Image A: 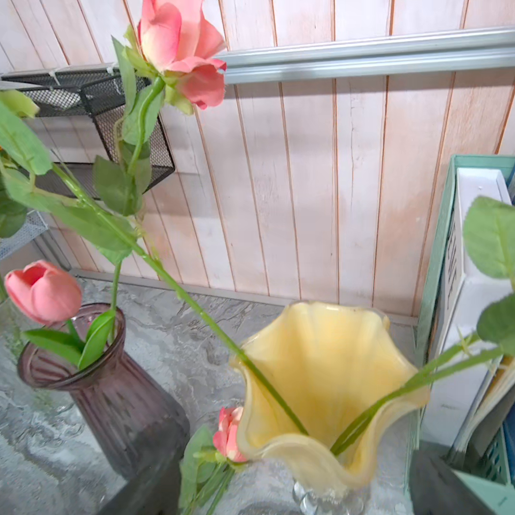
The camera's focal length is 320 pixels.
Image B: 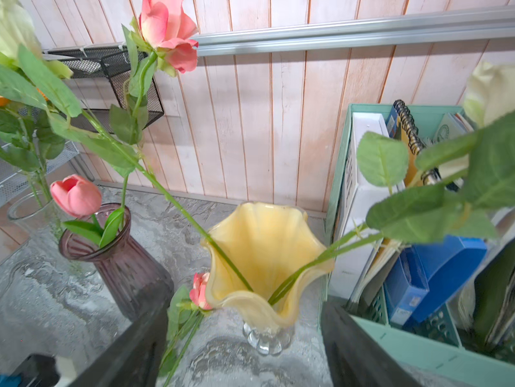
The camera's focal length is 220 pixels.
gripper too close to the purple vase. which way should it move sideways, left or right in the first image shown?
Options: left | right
right
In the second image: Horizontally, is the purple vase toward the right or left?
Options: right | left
left
